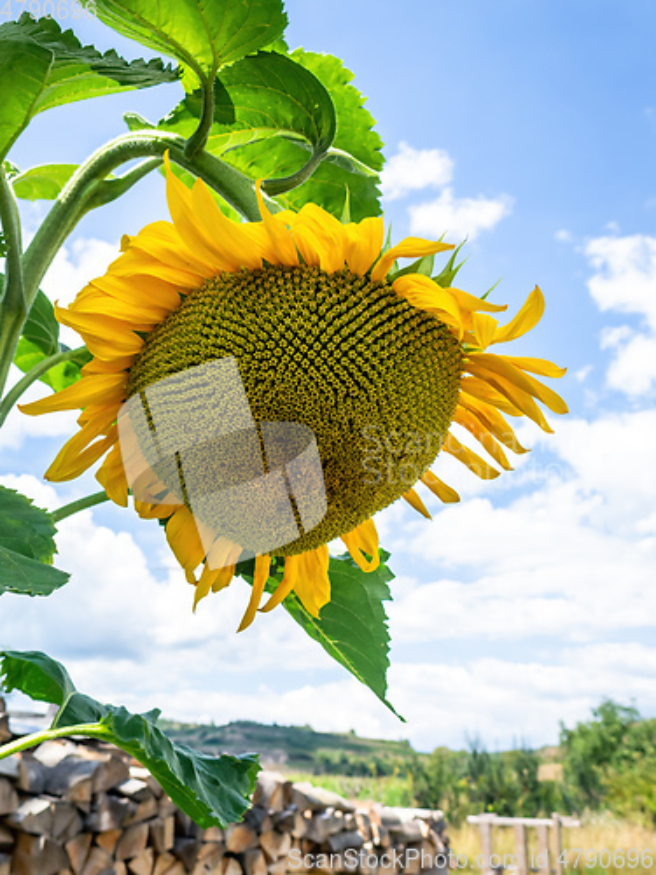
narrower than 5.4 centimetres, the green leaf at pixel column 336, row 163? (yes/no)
No

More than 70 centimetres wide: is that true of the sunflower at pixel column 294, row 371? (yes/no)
No

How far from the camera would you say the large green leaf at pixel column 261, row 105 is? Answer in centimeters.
I'd say 91.3 centimetres.

